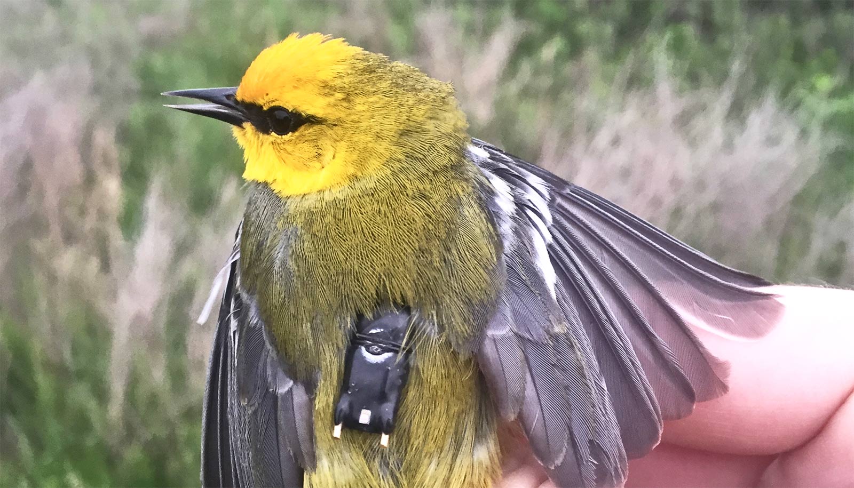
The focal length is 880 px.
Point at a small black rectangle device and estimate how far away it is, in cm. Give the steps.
Position in the image: (375, 374)
Opposite edges: (361, 430), (388, 312)
Apparent span = sqrt((388 - 361)^2 + (430 - 312)^2) = 121 px
Real span: about 1.3 cm
Depth = focal length * real span / apparent span = 880 * 1.3 / 121 = 9.5 cm
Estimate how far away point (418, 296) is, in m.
0.10
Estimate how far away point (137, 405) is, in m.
0.13
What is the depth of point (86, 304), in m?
0.14
